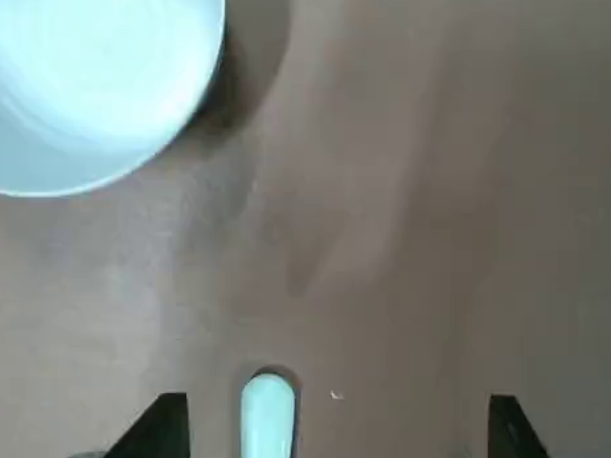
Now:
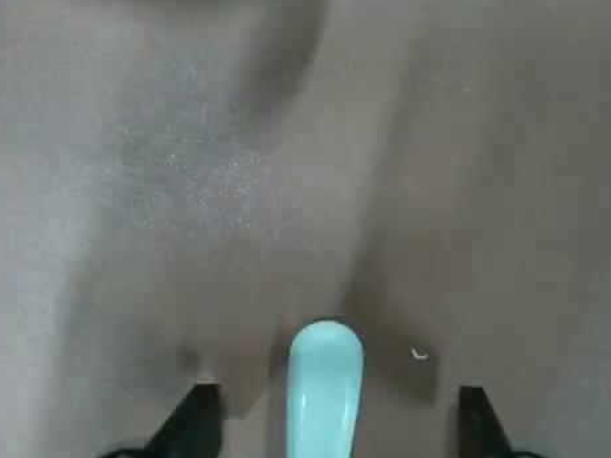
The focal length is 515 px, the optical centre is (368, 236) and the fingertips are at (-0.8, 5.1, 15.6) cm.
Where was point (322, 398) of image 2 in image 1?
[265, 432]
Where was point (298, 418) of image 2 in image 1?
[248, 448]
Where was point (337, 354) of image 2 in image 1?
[276, 400]
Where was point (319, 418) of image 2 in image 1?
[265, 444]
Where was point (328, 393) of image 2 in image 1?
[270, 428]
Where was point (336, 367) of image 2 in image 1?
[275, 409]
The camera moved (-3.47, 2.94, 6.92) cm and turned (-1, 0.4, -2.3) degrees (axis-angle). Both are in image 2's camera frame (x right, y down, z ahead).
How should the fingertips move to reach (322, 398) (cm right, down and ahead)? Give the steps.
Same point in image 1: (265, 432)
Lens distortion: small
Corrected for the turn = (265, 432) rotated by (1, -0.4, 2.3) degrees = (254, 418)
Parallax in x = 254 - 322 = -68 px
Pixels from centre = 254 - 368 = -114 px
Depth = (focal length * move right - pixels from centre * move ahead) / parallax = (515 * (-3.47) - (-114) * 6.92) / (-68) = (-1787.05 - (-788.88)) / (-68) = -998.17 / (-68) = 14.7 cm
Right of the camera = (x - centre x) * depth / focal length = (322 - 368) * 14.7 / 515 = -1.3 cm
Down from the camera = (y - centre y) * depth / focal length = (398 - 236) * 14.7 / 515 = 4.6 cm
From the fingertips = (right, down, depth) - fingertips = (-1.3, 4.6, 14.7) - (-0.8, 5.1, 15.6) = (-0.5, -0.5, -0.9) cm
Between the fingers? yes
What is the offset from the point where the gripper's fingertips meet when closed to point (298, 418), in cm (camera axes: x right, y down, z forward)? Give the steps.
Same point in image 1: (248, 448)
Lens distortion: small
Corrected for the turn = (248, 448) rotated by (1, -0.4, 2.3) degrees = (237, 433)
Parallax in x = 237 - 298 = -61 px
Pixels from centre = 237 - 368 = -131 px
Depth = (focal length * move right - pixels from centre * move ahead) / parallax = (515 * (-3.47) - (-131) * 6.92) / (-61) = (-1787.05 - (-906.52)) / (-61) = -880.53 / (-61) = 14.4 cm
Right of the camera = (x - centre x) * depth / focal length = (298 - 368) * 14.4 / 515 = -2.0 cm
Down from the camera = (y - centre y) * depth / focal length = (418 - 236) * 14.4 / 515 = 5.1 cm
From the fingertips = (right, down, depth) - fingertips = (-2.0, 5.1, 14.4) - (-0.8, 5.1, 15.6) = (-1.2, 0.0, -1.2) cm
Between the fingers? yes
